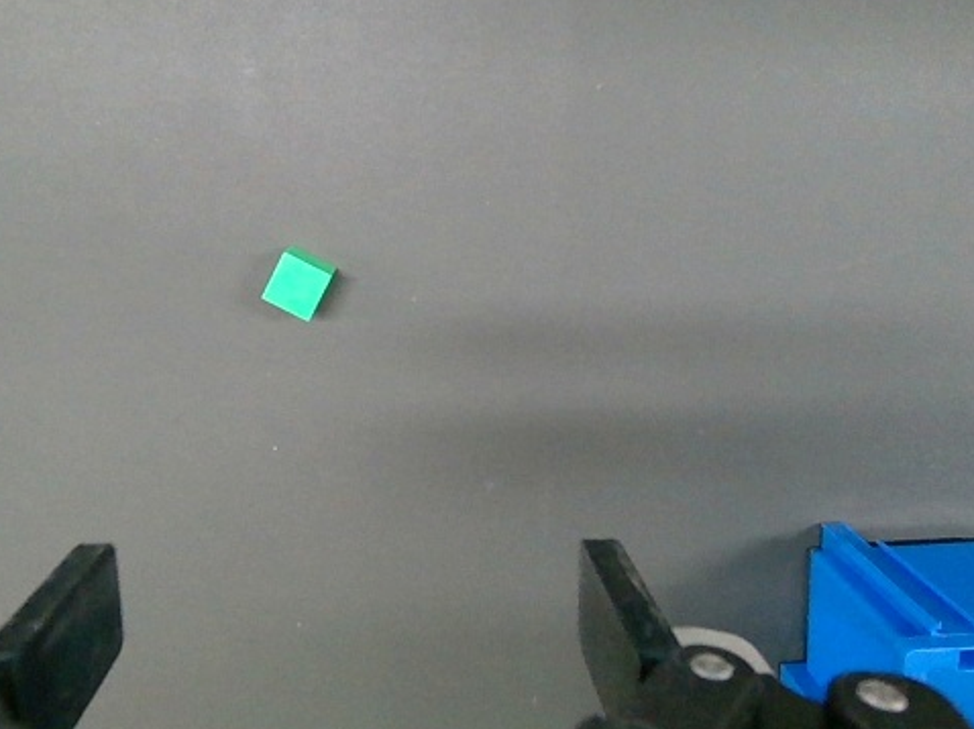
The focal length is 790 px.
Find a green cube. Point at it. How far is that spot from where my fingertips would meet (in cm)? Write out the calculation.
Where the fingertips would meet: pixel (352, 594), depth: about 16.4 cm
Green cube: pixel (298, 286), depth: about 54.4 cm
Ahead = object depth - fingertip depth = 54.4 - 16.4 = 38.0 cm
Right of the fingertips: about -6.0 cm
Down from the fingertips: about -6.9 cm
Total distance = sqrt(ahead^2 + right^2 + down^2) = sqrt(38.0^2 + (-6.0)^2 + (-6.9)^2) = 39.1 cm
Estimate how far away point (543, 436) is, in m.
0.574
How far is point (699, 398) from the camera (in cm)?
56.7
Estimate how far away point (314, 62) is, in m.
0.528
